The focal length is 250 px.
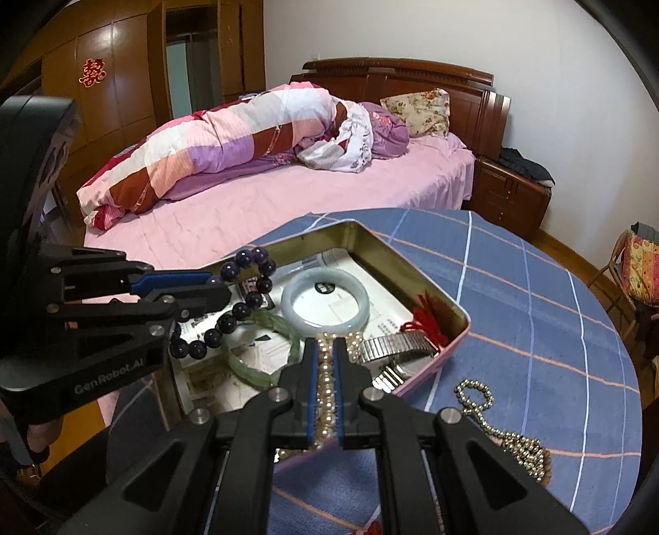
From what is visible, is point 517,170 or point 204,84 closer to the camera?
point 517,170

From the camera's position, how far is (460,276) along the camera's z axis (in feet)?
0.798

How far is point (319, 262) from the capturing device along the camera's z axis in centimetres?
25.0

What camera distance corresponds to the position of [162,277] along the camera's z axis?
0.130 meters

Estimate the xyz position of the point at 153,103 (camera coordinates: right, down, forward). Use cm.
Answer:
(-167.1, -177.9, 162.1)

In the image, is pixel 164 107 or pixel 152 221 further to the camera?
pixel 164 107

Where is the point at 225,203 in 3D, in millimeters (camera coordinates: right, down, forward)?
(-285, -233, 687)

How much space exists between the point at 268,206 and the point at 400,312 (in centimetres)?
55.0

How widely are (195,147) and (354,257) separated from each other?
74.5 cm

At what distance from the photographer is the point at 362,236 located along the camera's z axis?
0.235 metres

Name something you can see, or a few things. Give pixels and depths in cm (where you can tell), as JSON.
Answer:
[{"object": "green bangle", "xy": [255, 375]}, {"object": "red tassel", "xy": [424, 317], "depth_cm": 19.1}, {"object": "white jade bangle", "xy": [288, 301]}, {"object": "gold bead chain", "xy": [526, 451]}, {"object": "metal watch", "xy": [396, 344], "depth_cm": 16.5}, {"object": "pearl strand", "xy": [328, 379]}]

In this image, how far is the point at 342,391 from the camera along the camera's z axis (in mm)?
84

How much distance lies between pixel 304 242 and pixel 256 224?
407 millimetres

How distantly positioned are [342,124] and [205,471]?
3.708 feet

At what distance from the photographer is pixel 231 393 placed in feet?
0.518

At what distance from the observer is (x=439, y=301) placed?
0.579 ft

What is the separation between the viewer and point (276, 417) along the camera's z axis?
7.2 cm

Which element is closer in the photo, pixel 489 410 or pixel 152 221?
pixel 489 410
